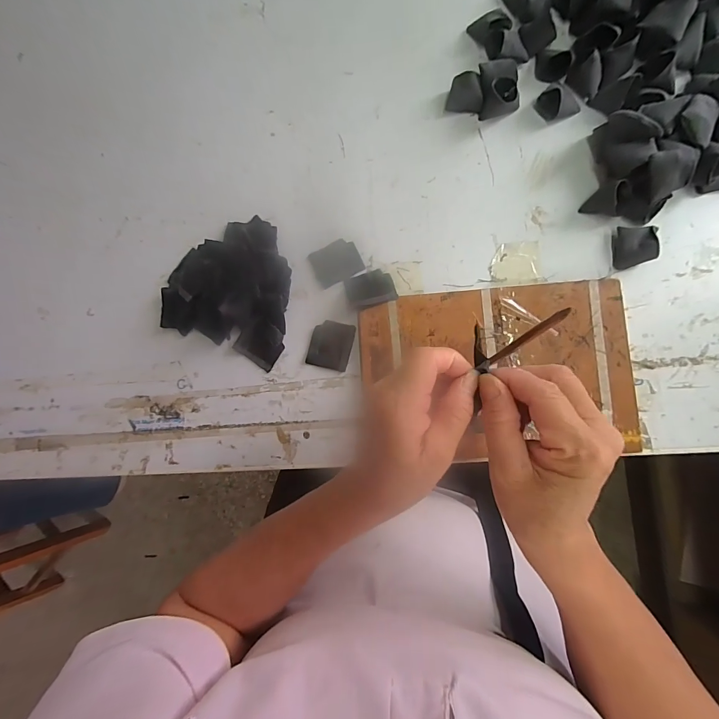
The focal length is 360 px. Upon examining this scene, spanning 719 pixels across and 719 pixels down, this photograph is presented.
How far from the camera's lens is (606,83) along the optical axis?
1.316ft

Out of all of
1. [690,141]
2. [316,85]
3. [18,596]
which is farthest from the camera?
[18,596]

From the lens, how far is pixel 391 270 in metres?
0.42

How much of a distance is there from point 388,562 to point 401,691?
0.366ft

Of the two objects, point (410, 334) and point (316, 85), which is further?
point (316, 85)

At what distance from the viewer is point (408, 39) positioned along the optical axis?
17.66 inches

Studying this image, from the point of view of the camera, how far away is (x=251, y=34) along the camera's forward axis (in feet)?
1.59

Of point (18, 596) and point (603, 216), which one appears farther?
point (18, 596)

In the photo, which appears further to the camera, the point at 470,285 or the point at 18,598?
the point at 18,598

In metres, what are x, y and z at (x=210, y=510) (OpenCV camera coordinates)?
(-0.522, 0.530, 1.250)

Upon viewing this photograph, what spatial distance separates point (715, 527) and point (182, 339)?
1.16 metres

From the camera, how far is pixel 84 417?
46.5 centimetres

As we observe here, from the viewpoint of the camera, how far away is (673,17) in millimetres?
360

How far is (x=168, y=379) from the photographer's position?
1.467ft

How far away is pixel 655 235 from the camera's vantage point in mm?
369

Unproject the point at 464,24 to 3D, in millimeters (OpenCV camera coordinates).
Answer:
(129, -412, 439)

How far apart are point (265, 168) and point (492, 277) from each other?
31.6 cm

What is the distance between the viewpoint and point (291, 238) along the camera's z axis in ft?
1.44

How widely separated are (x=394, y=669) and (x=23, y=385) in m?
0.55

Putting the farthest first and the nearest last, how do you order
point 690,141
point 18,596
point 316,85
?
point 18,596, point 316,85, point 690,141

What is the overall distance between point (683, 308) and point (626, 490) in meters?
0.92

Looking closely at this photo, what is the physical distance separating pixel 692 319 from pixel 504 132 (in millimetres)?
290

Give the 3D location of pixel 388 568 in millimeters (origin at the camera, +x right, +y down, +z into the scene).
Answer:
(24, 179, 306)
